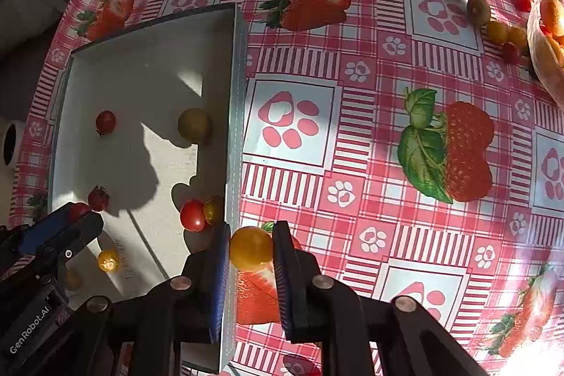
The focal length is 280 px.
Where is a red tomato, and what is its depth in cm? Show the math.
Position in the image: (192, 218)
Endpoints: (189, 200), (195, 231)
Span in the image = sqrt((195 - 189)**2 + (231 - 200)**2) = 32 px
Physical span ~ 2.4 cm
Distance from the camera = focal length * physical span / span in the image = 280 * 2.4 / 32 = 21.0 cm
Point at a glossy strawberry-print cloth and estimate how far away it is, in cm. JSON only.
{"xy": [412, 159], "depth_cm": 17.6}
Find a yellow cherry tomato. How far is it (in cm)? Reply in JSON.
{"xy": [250, 246], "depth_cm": 11.7}
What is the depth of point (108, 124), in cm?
24.7
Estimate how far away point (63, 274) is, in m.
0.120
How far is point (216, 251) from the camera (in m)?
0.098
